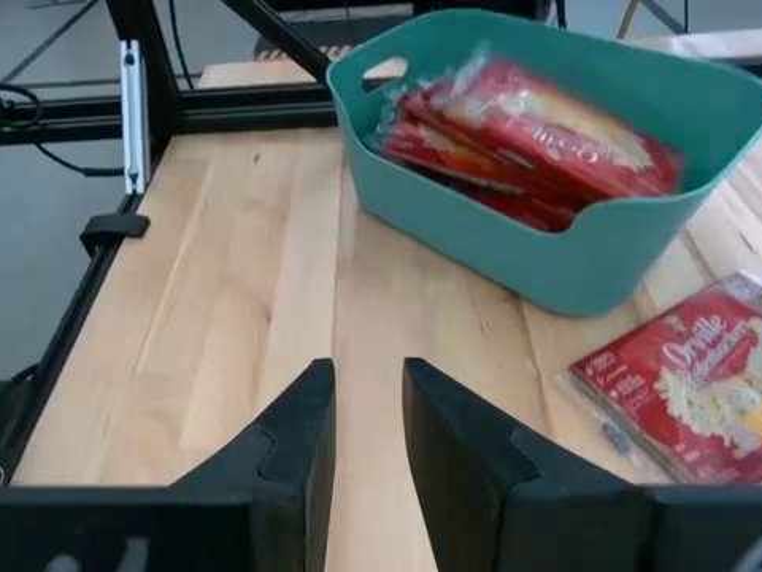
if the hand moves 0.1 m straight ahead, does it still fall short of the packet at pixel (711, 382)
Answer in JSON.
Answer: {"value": true}
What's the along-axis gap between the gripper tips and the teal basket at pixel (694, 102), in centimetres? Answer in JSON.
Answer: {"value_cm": 28.4}
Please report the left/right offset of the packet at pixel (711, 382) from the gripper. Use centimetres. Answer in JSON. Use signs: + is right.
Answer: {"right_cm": 22.0}
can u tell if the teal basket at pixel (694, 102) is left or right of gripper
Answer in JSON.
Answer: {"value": "right"}
